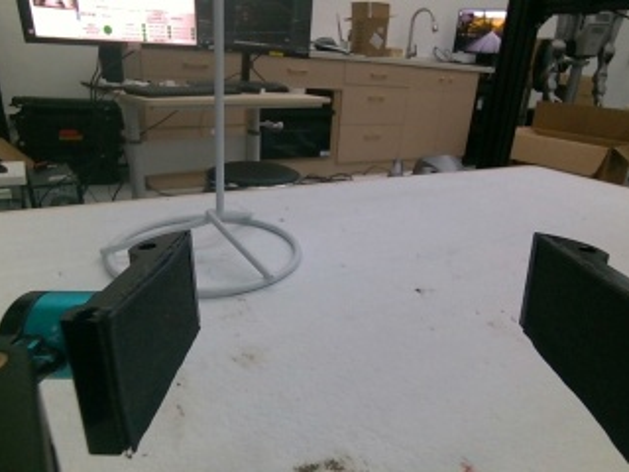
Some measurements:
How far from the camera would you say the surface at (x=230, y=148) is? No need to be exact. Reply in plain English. Close to 2.2 meters.
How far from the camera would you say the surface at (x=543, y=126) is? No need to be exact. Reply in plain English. Close to 2.2 meters.
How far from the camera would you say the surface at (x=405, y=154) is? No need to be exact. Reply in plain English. Close to 2.9 meters.
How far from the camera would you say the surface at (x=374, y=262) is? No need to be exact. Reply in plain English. Close to 0.3 meters.
